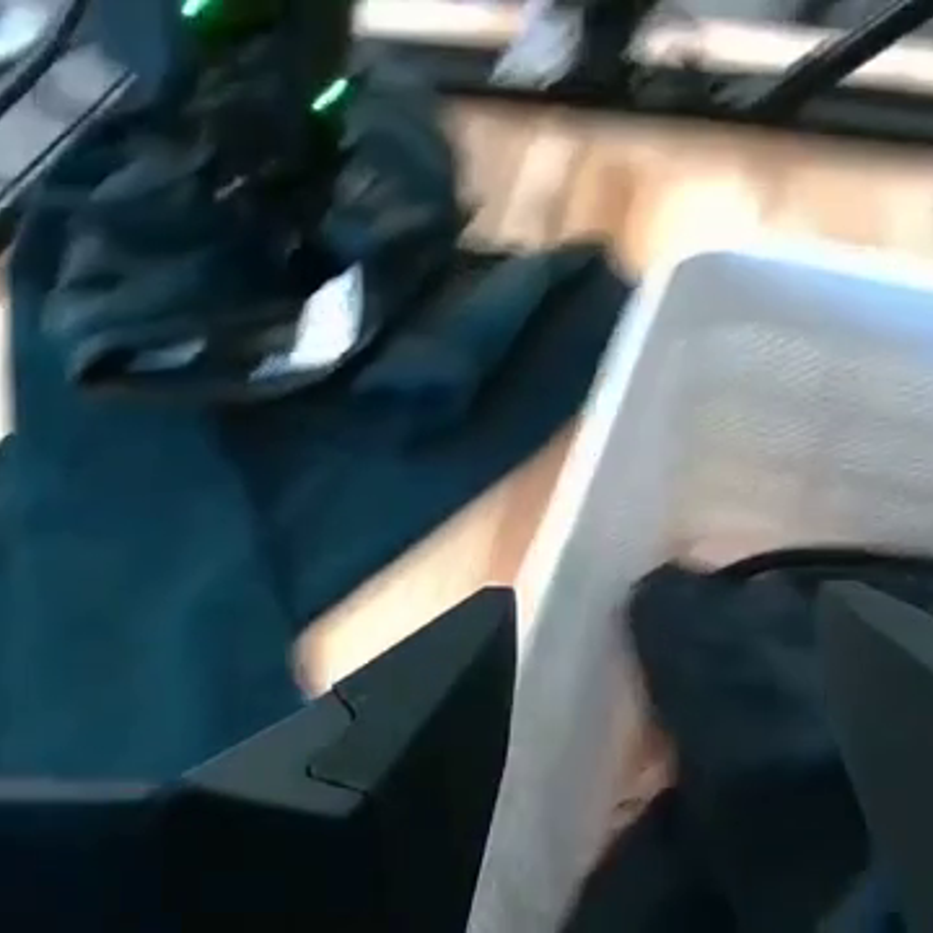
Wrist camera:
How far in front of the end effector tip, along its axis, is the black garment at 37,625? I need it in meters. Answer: Projected onto the approach axis, the distance from the fingertips to the black garment at 37,625 comes to 0.234 m.
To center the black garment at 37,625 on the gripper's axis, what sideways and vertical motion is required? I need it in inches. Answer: In the gripper's frame, pointing the fingers straight at the black garment at 37,625 calls for a shift of 10.2 in left and 5.5 in down.
